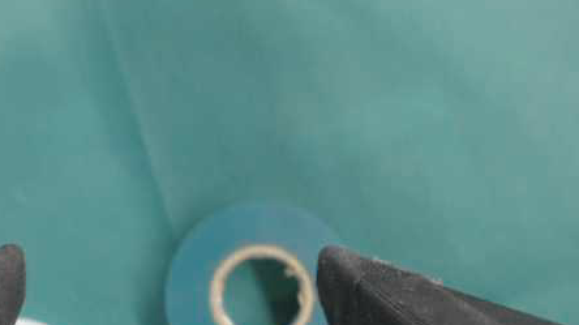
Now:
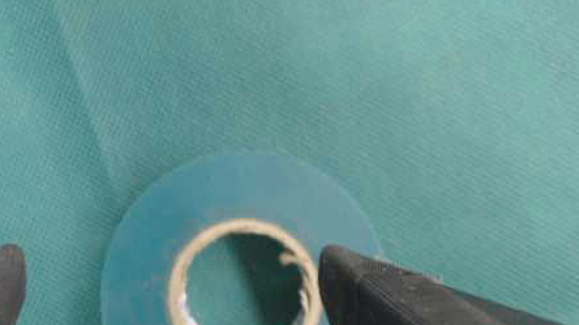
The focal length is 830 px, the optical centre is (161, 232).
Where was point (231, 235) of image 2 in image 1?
[252, 259]
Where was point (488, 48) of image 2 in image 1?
[425, 136]
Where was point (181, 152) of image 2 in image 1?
[219, 203]
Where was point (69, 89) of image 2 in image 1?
[144, 160]
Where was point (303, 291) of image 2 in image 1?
[300, 293]
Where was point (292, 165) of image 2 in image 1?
[294, 212]
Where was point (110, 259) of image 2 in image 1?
[171, 273]
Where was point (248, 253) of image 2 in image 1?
[264, 274]
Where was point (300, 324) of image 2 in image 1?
[298, 316]
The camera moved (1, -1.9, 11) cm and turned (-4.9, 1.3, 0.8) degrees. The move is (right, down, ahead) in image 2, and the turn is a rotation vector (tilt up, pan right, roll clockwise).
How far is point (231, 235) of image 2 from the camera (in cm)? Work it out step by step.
Match in image 1: (252, 259)
Lens distortion: small
With the camera's turn undone = (252, 259) rotated by (4.9, -1.3, -0.8) degrees = (233, 187)
Parallax in y = 187 - 235 = -48 px
Pixels from centre = 187 - 232 = -45 px
Depth = (focal length × move down - pixels from centre × move ahead) / parallax = (830 × (-1.9) - (-45) × 11) / (-48) = (-1577 - (-495)) / (-48) = -1082 / (-48) = 22.5 cm
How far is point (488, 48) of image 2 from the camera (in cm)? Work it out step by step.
Match in image 1: (425, 136)
Lens distortion: small
With the camera's turn undone = (425, 136) rotated by (4.9, -1.3, -0.8) degrees = (406, 61)
Parallax in x = 406 - 488 = -82 px
Pixels from centre = 406 - 161 = 245 px
Depth = (focal length × move right - pixels from centre × move ahead) / parallax = (830 × 1 - 245 × 11) / (-82) = (830 - 2695) / (-82) = -1865 / (-82) = 22.7 cm
